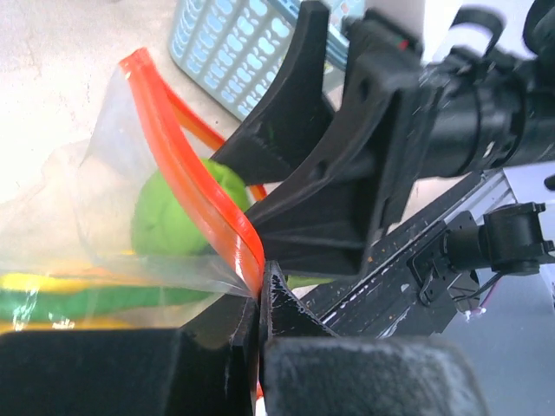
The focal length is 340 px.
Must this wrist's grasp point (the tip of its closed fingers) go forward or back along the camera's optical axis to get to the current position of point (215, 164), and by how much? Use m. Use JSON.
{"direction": "forward", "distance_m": 0.046}

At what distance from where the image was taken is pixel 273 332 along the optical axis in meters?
0.074

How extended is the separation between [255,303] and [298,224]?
0.059 meters

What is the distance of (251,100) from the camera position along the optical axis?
0.342 m

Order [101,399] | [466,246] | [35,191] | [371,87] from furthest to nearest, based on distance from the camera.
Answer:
[466,246], [35,191], [371,87], [101,399]

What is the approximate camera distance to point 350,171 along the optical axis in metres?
0.124

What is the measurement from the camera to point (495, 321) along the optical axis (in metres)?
0.552

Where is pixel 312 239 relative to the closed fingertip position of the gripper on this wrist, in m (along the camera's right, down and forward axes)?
(0.022, -0.012, 0.006)

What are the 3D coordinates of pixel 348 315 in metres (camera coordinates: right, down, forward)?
(0.079, 0.124, 0.400)

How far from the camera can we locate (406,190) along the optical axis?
139 mm

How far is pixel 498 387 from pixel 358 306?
0.302 m

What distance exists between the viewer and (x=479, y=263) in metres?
0.480

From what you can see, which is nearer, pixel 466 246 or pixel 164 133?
pixel 164 133

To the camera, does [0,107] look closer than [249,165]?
No

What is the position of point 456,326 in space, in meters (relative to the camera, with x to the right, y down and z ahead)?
(0.259, 0.171, 0.495)

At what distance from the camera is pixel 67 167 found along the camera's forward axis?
0.277 metres

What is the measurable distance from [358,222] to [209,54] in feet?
0.806

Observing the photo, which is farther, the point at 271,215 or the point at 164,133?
the point at 271,215

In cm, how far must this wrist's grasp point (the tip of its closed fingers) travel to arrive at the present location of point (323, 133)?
9.5

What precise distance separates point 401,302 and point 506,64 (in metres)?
0.355

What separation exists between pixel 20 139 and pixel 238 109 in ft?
0.643

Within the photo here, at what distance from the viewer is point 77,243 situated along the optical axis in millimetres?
257

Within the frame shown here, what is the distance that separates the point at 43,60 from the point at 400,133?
325mm

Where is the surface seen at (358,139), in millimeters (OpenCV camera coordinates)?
(25, -24, 112)

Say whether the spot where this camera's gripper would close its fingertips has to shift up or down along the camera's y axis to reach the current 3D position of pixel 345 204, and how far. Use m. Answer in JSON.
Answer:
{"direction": "up", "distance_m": 0.027}

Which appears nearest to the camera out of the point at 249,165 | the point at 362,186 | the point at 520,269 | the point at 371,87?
the point at 371,87

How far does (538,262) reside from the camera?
41.2 centimetres
